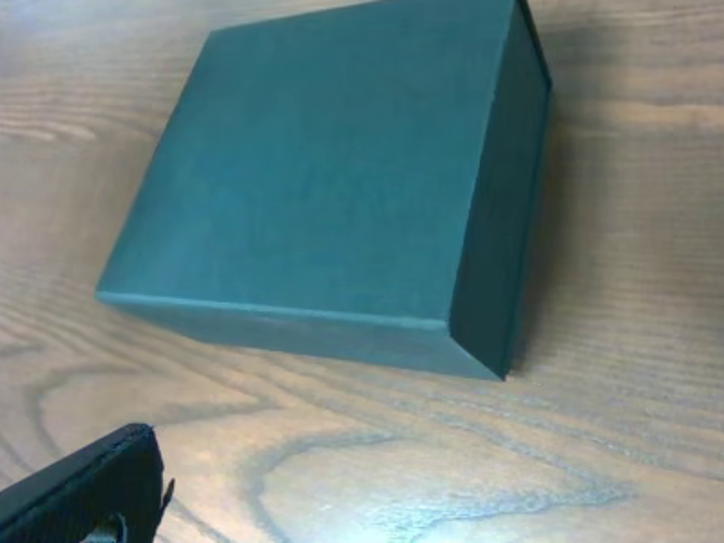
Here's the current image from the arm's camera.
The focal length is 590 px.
- Tell me the distance from the viewpoint to the point at (145, 104).
- 53 centimetres
- Seen from the camera, which is farther off, the point at (677, 341) or the point at (683, 111)?
- the point at (683, 111)
- what's the real distance the point at (677, 341) to the point at (444, 518)
- 14 centimetres
- How much distance separates the camera from the point at (306, 189)?
- 27 centimetres
- The point at (304, 540) is how far from the camera?
- 31 centimetres
- What depth does the camera see the point at (513, 395) at?
- 28 centimetres
